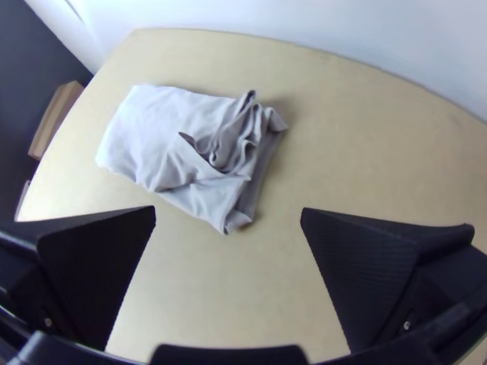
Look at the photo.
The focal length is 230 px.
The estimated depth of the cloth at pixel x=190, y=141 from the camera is 32 cm.
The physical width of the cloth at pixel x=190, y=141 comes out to 19 cm.
